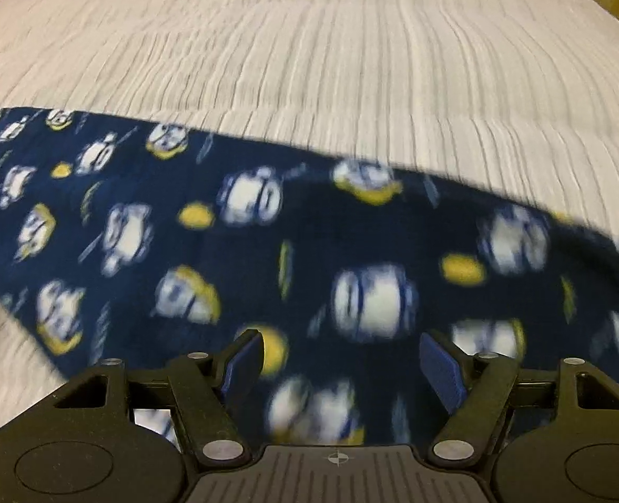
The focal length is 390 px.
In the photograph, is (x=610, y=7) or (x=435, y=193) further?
(x=610, y=7)

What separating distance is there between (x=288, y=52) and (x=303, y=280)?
0.32 meters

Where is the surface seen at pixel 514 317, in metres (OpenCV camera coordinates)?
(0.133, 0.044, 0.230)

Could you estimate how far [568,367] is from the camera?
78 mm

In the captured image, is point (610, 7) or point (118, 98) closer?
point (118, 98)

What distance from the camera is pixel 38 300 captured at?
0.865 ft

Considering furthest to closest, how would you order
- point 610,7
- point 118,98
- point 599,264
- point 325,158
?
point 610,7 → point 118,98 → point 325,158 → point 599,264

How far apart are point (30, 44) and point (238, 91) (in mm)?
604

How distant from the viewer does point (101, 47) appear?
518 mm

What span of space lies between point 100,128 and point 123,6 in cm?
41.7

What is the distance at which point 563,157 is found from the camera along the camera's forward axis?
31.6 centimetres

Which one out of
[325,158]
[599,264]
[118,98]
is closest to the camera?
[599,264]

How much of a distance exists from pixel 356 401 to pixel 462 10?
56.0 centimetres

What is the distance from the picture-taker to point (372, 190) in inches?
11.61

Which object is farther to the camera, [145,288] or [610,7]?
[610,7]

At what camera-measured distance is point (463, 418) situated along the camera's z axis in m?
0.07

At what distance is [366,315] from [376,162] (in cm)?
13.8

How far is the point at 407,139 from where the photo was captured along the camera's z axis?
341mm

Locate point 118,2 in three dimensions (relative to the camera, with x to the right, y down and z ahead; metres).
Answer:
(-0.405, -0.503, 0.622)

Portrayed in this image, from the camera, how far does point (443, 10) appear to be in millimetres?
485

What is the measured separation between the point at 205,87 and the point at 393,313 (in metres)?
0.33

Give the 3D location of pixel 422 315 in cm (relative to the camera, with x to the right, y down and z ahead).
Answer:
(7.0, 4.0, 23.8)

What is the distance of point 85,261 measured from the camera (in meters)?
0.29
